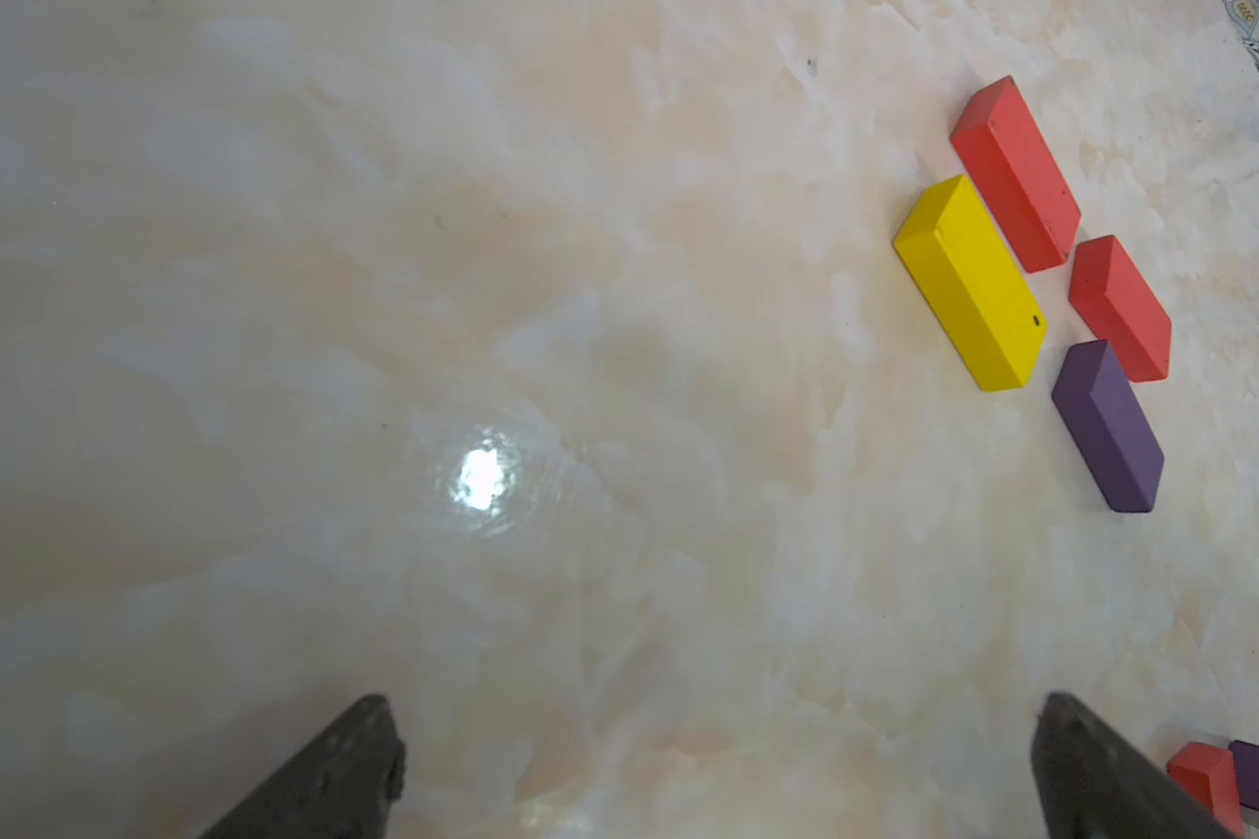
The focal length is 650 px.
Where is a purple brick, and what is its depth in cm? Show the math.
Pixel: (1094, 397)
Opposite edges: (1071, 349), (1149, 511)
Size in the image = √((1149 − 1071)² + (511 − 349)²) = 180 px
Real size ≈ 6.6 cm
Distance = focal length × real size ÷ size in the image = 650 × 6.6 ÷ 180 = 23.8 cm
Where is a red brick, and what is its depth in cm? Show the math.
Pixel: (997, 139)
Opposite edges: (973, 96), (1063, 262)
Size in the image = √((1063 − 973)² + (262 − 96)²) = 189 px
Real size ≈ 6.4 cm
Distance = focal length × real size ÷ size in the image = 650 × 6.4 ÷ 189 = 22.0 cm
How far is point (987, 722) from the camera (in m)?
0.20
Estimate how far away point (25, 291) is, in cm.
8.5
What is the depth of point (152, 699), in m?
0.09
